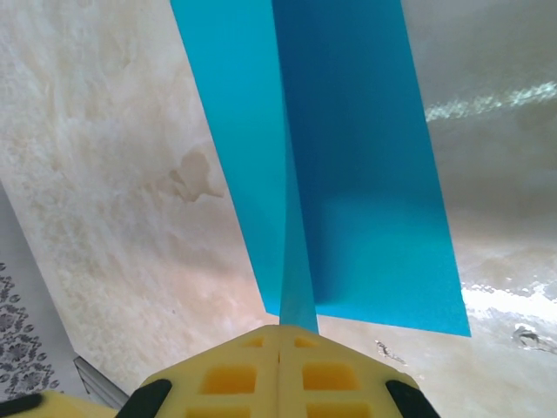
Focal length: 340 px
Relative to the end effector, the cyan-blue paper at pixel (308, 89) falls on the right.
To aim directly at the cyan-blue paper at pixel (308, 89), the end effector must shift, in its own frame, up.
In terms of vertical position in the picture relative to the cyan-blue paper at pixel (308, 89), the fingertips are further down.
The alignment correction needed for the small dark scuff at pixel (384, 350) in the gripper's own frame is 4 cm right and 4 cm down.
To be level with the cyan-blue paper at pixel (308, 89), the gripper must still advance 6 cm.
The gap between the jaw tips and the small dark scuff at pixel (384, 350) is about 7 cm.
